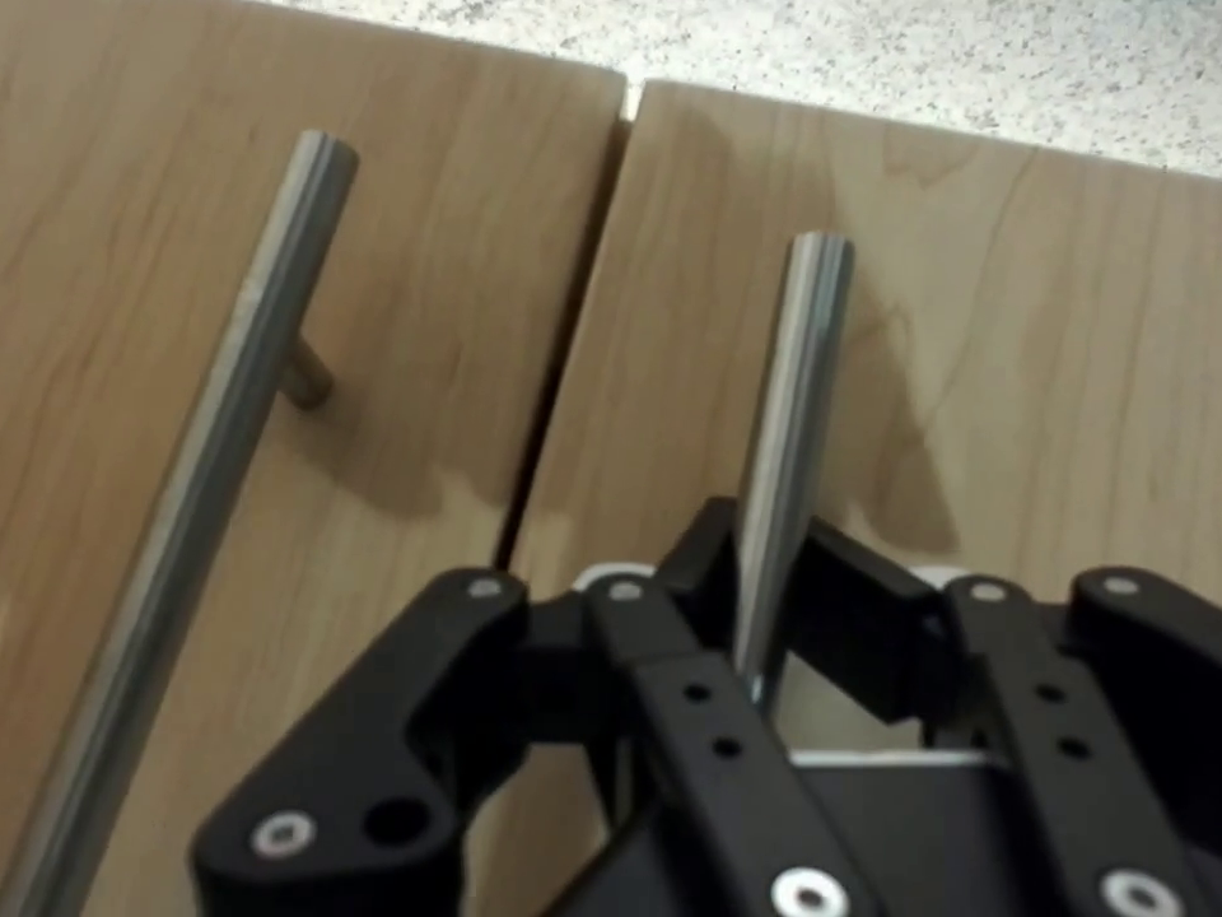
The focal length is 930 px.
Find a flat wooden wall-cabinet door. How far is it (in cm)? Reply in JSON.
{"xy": [1115, 419], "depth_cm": 18.0}
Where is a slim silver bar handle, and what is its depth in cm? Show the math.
Location: (800, 372)
Edges: (748, 461), (817, 474)
Apparent size = sqrt((817 - 748)^2 + (474 - 461)^2) = 70 px
Actual size: about 1.1 cm
Distance from the camera = focal length * actual size / apparent size = 930 * 1.1 / 70 = 14.6 cm
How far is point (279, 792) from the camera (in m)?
0.089
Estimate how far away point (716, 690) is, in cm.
9.8
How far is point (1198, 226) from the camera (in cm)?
19.1
